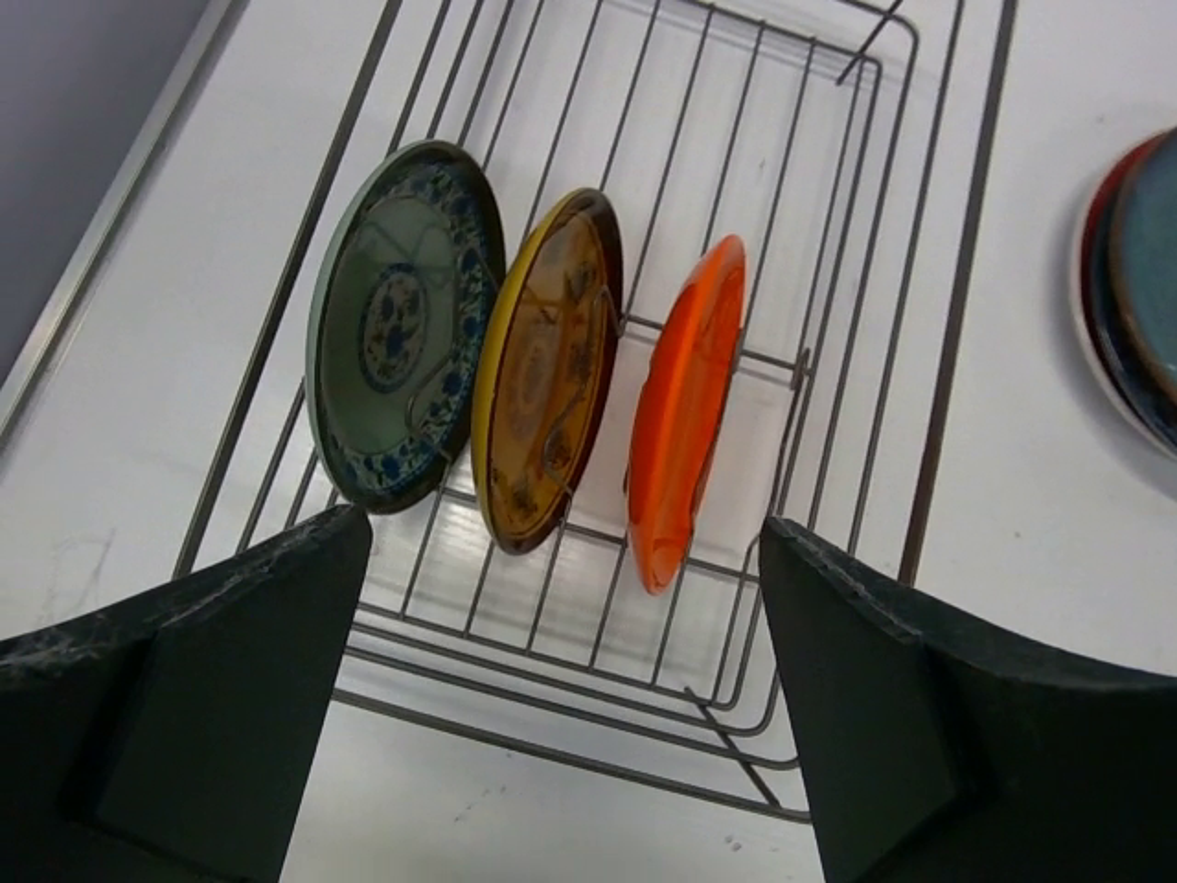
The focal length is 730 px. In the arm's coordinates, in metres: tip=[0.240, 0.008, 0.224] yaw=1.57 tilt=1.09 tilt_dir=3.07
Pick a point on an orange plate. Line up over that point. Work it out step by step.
Orange plate: pixel (685, 414)
Where the gripper would land: (517, 566)
Offset right in the image ≈ 0.053 m
Offset up in the image ≈ 0.050 m
Image right, in the arm's axes = (cos(yaw), sin(yaw)) = (cos(1.57), sin(1.57)) = (0.001, 1.000)
Image up, in the arm's axes = (-sin(yaw), cos(yaw)) = (-1.000, 0.001)
Move = offset right × image right + offset up × image up = 0.053 × (0.001, 1.000) + 0.050 × (-1.000, 0.001) = (-0.050, 0.053) m
New position = tip + move = (0.240, 0.008) + (-0.050, 0.053) = (0.190, 0.061) m
Length of the move = √((-0.050)² + 0.053²) = 0.073 m
Lined up before moving (within 0.02 m)? 0.073 ≥ 0.02, so no
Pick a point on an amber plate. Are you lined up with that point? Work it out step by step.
Amber plate: pixel (547, 368)
Where the gripper would land: (517, 566)
Offset right in the image ≈ 0.008 m
Offset up in the image ≈ 0.082 m
Image right, in the arm's axes = (cos(yaw), sin(yaw)) = (cos(1.57), sin(1.57)) = (0.001, 1.000)
Image up, in the arm's axes = (-sin(yaw), cos(yaw)) = (-1.000, 0.001)
Move = offset right × image right + offset up × image up = 0.008 × (0.001, 1.000) + 0.082 × (-1.000, 0.001) = (-0.082, 0.008) m
New position = tip + move = (0.240, 0.008) + (-0.082, 0.008) = (0.158, 0.016) m
Length of the move = √((-0.082)² + 0.008²) = 0.082 m
Lined up (within 0.02 m)? 0.082 ≥ 0.02, so no
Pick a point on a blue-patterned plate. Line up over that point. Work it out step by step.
Blue-patterned plate: pixel (405, 332)
Where the gripper would land: (517, 566)
Offset right in the image ≈ -0.052 m
Offset up in the image ≈ 0.094 m
Image right, in the arm's axes = (cos(yaw), sin(yaw)) = (cos(1.57), sin(1.57)) = (0.001, 1.000)
Image up, in the arm's axes = (-sin(yaw), cos(yaw)) = (-1.000, 0.001)
Move = offset right × image right + offset up × image up = -0.052 × (0.001, 1.000) + 0.094 × (-1.000, 0.001) = (-0.094, -0.052) m
New position = tip + move = (0.240, 0.008) + (-0.094, -0.052) = (0.146, -0.044) m
Length of the move = √((-0.094)² + (-0.052)²) = 0.107 m
Lined up before moving (within 0.02 m)? 0.107 ≥ 0.02, so no
